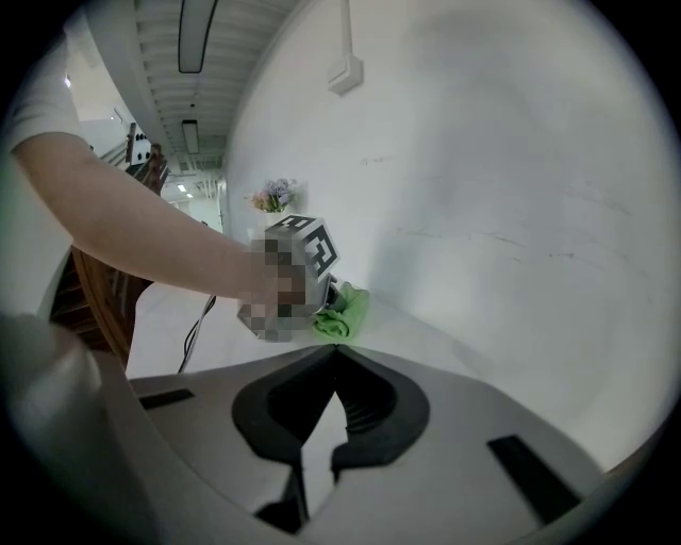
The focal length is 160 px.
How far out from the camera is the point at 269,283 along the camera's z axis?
0.180 m

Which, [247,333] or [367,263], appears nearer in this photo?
[247,333]

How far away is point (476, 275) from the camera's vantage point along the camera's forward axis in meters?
0.216

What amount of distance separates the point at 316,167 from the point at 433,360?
0.567 meters

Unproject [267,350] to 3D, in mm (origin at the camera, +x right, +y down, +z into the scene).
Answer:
(-111, 133, 227)

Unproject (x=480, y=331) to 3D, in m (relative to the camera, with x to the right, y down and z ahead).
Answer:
(0.250, 0.113, 0.216)

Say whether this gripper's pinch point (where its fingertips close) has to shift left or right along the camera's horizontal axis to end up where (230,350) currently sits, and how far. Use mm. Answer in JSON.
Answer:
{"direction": "left", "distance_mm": 168}

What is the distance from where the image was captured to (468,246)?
0.218m

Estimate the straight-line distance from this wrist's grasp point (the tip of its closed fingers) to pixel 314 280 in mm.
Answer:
95

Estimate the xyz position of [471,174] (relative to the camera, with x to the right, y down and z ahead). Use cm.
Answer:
(21.0, -14.6, 18.7)

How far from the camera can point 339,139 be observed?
1.202ft

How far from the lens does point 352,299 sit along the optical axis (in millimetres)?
326

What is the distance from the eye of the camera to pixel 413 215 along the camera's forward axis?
0.281 m

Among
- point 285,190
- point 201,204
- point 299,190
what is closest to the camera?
point 285,190

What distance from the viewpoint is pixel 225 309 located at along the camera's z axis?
0.323m

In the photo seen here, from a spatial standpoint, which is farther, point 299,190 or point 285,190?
point 299,190

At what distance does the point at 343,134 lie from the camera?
1.160 ft

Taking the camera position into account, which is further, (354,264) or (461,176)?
(354,264)

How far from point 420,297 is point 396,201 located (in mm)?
199

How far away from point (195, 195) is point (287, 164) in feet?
15.280

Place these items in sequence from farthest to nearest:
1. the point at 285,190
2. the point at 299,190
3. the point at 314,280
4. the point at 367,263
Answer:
the point at 299,190, the point at 285,190, the point at 367,263, the point at 314,280

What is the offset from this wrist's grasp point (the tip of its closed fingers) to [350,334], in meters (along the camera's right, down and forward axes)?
(0.029, 0.062, 0.153)

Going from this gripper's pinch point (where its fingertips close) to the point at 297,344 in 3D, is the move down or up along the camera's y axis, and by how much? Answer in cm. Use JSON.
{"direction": "down", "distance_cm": 7.4}

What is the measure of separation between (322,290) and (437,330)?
24.7 centimetres

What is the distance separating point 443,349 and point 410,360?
2.70 inches

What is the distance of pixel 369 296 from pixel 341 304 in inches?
4.99

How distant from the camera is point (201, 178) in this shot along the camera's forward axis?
303.9 centimetres
